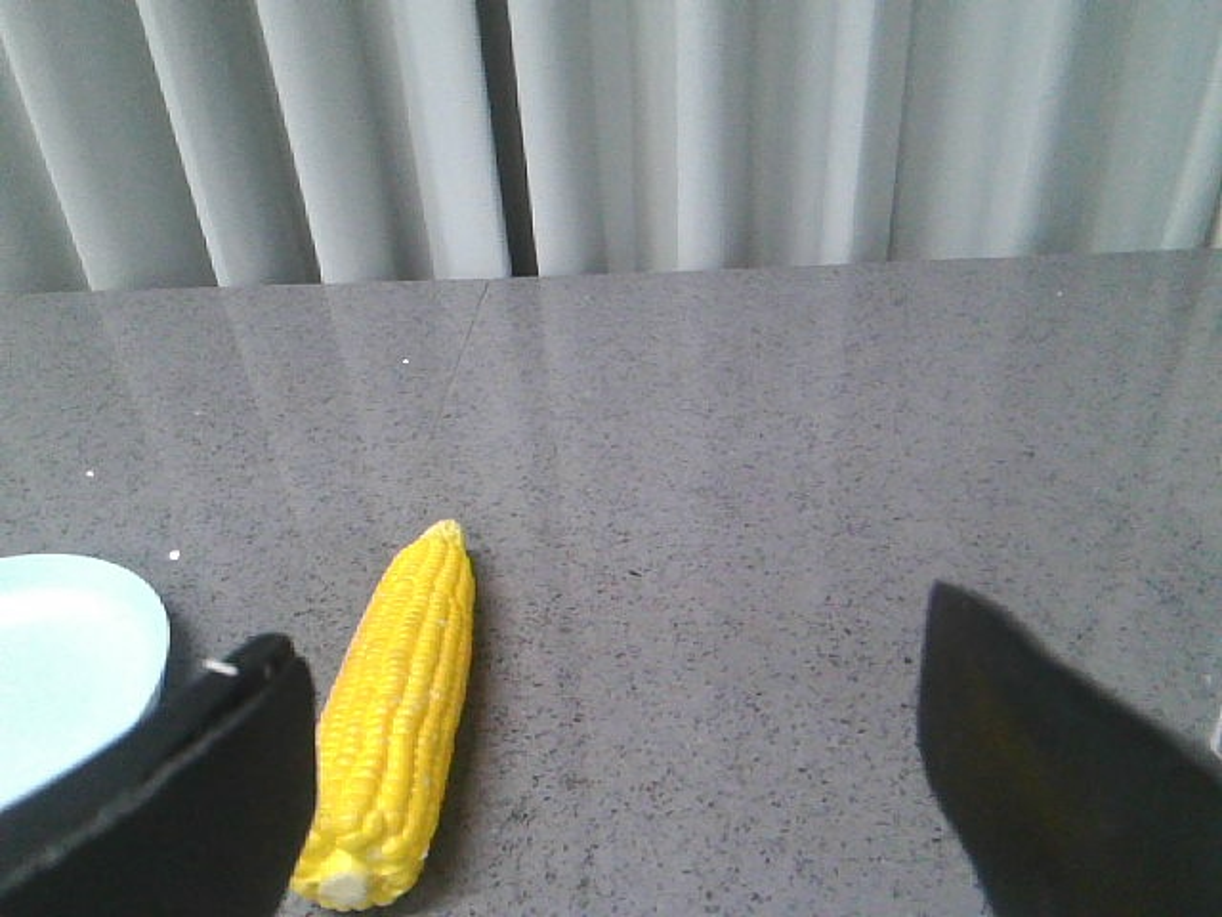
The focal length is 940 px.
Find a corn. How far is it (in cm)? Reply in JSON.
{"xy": [394, 717], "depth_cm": 31.7}
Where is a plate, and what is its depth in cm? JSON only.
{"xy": [65, 658], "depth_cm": 41.1}
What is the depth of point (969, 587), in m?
0.422
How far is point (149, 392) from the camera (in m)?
0.622
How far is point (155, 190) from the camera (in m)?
0.757
